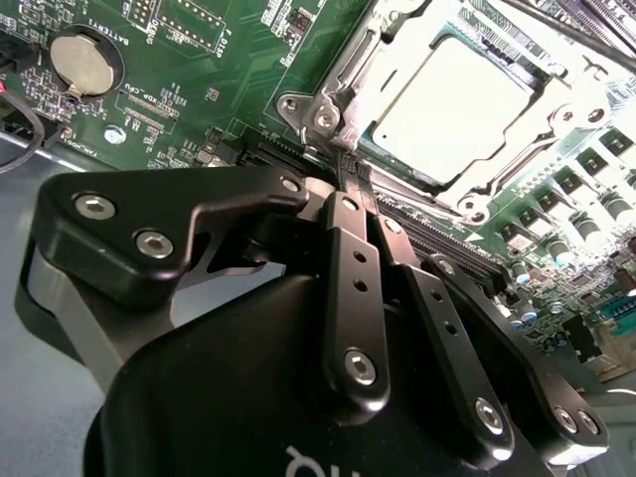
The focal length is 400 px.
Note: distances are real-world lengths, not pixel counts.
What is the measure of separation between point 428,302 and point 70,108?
0.474 ft

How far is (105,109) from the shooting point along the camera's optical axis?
0.478 ft

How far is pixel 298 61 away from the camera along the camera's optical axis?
132mm

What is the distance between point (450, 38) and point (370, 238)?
0.214 ft

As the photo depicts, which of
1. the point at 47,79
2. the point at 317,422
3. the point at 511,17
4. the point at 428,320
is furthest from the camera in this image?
the point at 47,79

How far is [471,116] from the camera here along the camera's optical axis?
0.135 m

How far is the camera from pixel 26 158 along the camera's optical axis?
0.134 metres

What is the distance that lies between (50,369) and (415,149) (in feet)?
0.831

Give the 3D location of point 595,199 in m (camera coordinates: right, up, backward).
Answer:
(0.118, 0.016, -0.165)

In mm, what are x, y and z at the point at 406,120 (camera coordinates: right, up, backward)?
(32, 40, -136)

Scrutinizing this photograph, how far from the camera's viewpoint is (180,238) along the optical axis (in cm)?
7.8

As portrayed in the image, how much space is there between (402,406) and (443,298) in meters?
0.036

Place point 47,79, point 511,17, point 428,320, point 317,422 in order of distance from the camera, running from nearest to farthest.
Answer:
point 317,422
point 428,320
point 511,17
point 47,79

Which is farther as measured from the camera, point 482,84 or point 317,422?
point 482,84

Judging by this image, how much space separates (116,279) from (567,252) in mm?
181

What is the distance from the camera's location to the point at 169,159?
0.159 metres

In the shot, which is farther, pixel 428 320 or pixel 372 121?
pixel 372 121

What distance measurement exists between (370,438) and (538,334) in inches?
8.09

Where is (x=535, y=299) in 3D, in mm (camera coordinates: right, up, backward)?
(117, -34, -209)

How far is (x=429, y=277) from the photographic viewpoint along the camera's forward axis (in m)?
0.108

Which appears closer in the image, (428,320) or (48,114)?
(428,320)

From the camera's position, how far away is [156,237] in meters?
0.075

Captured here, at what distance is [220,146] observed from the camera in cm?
13.4
